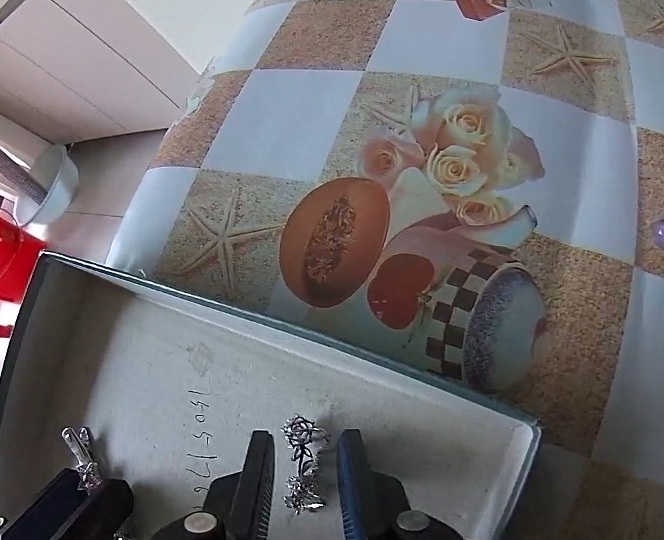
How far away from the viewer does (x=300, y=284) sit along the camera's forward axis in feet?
0.503

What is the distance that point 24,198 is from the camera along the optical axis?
1.204m

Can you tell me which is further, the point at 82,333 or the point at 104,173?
the point at 104,173

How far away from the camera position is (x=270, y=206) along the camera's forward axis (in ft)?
0.563

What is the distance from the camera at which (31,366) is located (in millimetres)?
161

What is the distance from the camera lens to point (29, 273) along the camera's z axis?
1.118 m

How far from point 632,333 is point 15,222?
155.6cm

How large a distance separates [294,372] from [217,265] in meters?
0.060

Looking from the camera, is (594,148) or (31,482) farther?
(31,482)

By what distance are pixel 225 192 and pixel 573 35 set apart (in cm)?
19.0

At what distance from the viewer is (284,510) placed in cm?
12.1

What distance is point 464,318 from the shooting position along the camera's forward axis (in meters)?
0.131

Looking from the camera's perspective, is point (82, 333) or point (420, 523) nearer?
point (420, 523)

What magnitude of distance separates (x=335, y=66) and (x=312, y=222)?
0.089 m

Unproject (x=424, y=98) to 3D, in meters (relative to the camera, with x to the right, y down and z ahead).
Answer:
(0.040, -0.075, 0.166)

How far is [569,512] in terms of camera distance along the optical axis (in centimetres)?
9.6

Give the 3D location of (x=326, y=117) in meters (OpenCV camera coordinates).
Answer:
(-0.001, -0.070, 0.179)

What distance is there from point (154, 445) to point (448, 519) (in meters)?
0.116

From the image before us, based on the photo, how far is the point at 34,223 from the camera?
1.209m

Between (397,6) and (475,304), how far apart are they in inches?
6.77

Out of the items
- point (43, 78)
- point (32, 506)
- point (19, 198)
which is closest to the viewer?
point (32, 506)

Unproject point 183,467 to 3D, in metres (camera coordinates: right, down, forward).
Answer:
(-0.057, 0.074, 0.137)

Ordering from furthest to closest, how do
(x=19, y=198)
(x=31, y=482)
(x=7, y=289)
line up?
1. (x=19, y=198)
2. (x=7, y=289)
3. (x=31, y=482)
